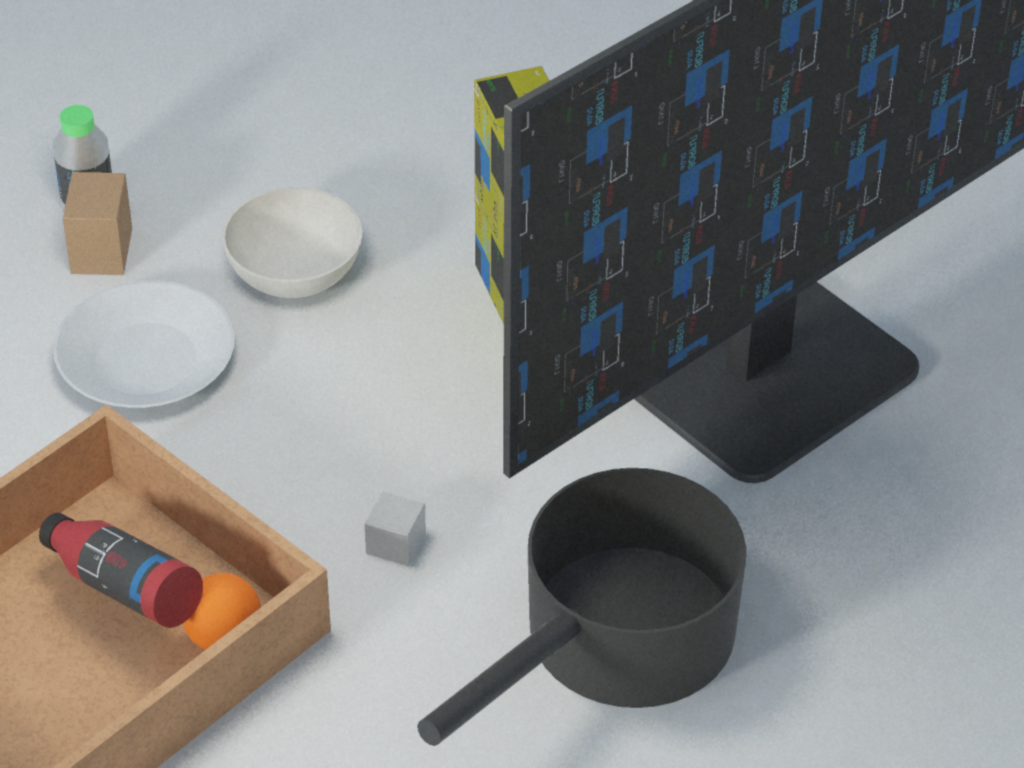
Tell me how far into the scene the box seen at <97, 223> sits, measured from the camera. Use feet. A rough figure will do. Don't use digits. eight feet
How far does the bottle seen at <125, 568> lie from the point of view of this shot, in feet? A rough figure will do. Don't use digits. seven feet
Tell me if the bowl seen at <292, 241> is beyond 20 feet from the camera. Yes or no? no
